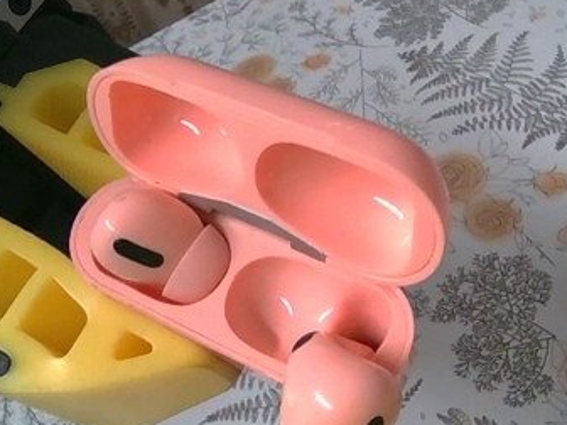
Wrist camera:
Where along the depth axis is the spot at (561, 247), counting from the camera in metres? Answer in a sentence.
The camera depth at the spot at (561, 247) is 0.322 m.
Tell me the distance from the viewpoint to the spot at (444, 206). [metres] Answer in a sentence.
The spot at (444, 206) lies at roughly 0.084 m from the camera.
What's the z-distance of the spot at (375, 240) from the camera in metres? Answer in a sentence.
In camera coordinates, the spot at (375, 240) has a depth of 0.094 m.
